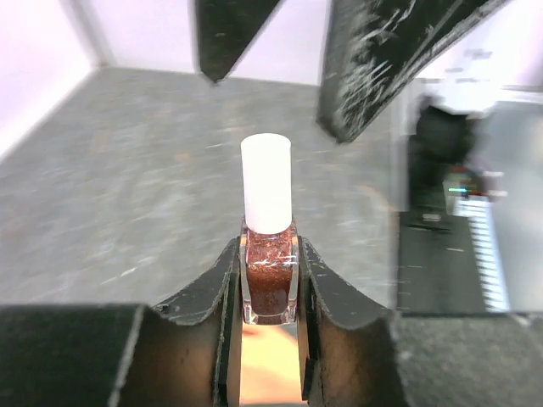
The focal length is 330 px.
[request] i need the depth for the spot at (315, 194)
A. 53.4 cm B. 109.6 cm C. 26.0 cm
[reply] A. 53.4 cm
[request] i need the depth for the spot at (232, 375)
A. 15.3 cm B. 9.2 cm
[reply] B. 9.2 cm
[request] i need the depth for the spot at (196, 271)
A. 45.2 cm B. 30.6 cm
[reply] A. 45.2 cm
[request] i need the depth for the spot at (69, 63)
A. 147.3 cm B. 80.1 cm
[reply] B. 80.1 cm
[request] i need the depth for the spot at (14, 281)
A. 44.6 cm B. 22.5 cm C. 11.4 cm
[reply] A. 44.6 cm
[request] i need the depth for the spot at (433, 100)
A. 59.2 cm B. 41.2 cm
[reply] B. 41.2 cm
